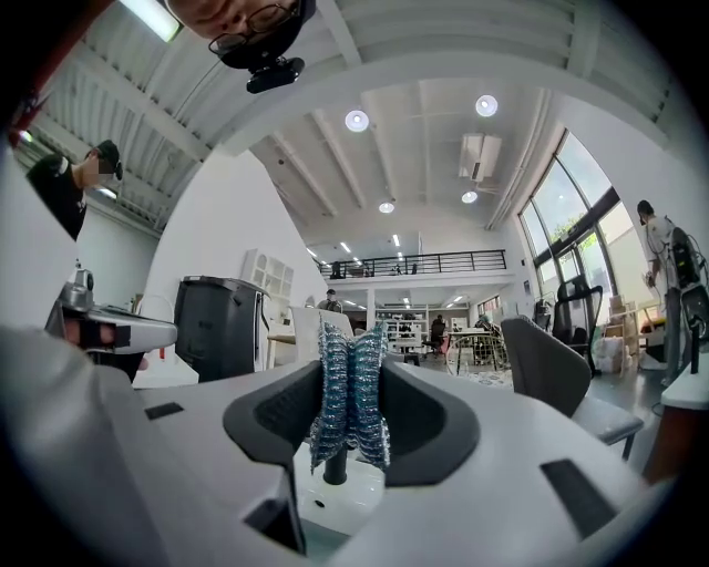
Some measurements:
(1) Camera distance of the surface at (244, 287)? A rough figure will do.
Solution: Depth: 43 inches.
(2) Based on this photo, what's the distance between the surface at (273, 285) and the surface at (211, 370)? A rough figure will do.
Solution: The distance is about 81 inches.
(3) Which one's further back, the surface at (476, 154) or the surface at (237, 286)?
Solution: The surface at (476, 154) is the more distant one.
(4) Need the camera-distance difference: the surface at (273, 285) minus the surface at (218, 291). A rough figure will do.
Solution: 70 inches more distance.
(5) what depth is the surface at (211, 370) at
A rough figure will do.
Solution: Somewhere near 31 inches.
